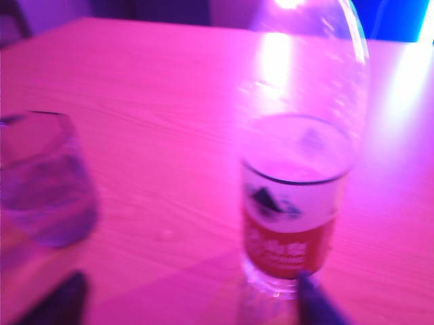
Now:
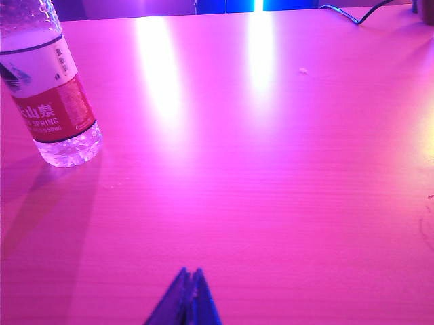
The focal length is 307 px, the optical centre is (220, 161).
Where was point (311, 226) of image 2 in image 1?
out of view
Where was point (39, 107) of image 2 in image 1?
[291, 245]
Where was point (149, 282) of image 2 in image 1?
out of view
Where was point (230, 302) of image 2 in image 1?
out of view
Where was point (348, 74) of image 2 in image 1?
out of view
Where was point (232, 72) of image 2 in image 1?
out of view
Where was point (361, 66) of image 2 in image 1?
out of view
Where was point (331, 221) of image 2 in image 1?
out of view
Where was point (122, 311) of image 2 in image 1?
out of view
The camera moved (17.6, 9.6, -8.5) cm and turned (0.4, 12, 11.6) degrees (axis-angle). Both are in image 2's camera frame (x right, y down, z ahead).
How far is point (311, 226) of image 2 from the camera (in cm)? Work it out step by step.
Match in image 1: out of view, so can't triangulate
Depth by eye ~ 25.0 cm
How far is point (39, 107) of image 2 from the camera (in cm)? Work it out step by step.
Match in image 1: (291, 245)
Lens distortion: small
With the camera's turn undone = (291, 245) rotated by (-0.4, -12, -11.6) degrees = (241, 236)
Shift in x = 241 - 39 = 202 px
Pixels from centre = 241 - 220 = 21 px
Depth = (focal length * move right - pixels from centre * move ahead) / shift = (307 * 17.6 - 21 * (-8.5)) / 202 = (5403.2 - (-178.5)) / 202 = 5581.7 / 202 = 27.6 cm
